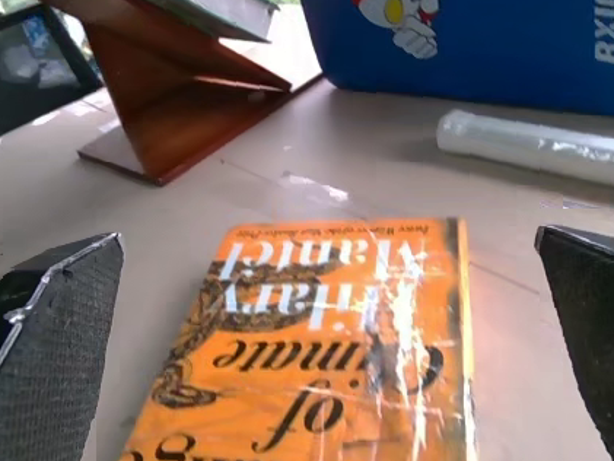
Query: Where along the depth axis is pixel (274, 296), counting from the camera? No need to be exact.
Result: About 12 in.
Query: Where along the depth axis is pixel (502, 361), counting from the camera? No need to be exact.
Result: About 10 in.
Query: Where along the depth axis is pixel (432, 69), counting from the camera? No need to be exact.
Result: About 18 in.
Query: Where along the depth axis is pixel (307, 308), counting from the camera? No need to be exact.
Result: About 11 in.
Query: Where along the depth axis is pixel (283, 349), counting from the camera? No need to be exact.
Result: About 11 in.
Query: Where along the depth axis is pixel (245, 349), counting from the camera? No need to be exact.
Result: About 11 in.
